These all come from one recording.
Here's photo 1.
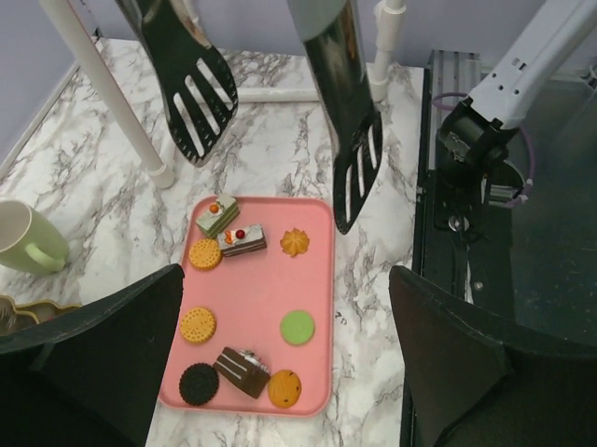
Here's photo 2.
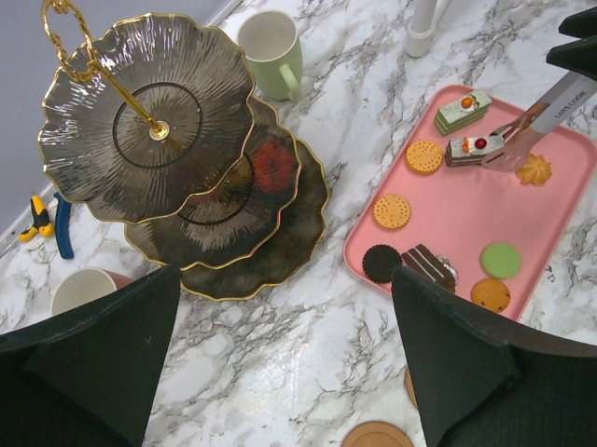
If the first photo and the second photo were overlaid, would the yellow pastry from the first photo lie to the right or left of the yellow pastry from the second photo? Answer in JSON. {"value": "left"}
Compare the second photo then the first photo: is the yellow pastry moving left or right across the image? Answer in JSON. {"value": "left"}
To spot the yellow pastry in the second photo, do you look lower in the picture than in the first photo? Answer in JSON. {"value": "no"}
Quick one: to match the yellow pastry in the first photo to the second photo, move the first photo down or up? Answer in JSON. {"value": "up"}
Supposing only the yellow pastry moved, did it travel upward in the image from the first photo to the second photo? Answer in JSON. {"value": "yes"}
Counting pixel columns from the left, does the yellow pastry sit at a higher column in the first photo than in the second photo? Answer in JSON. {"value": "no"}
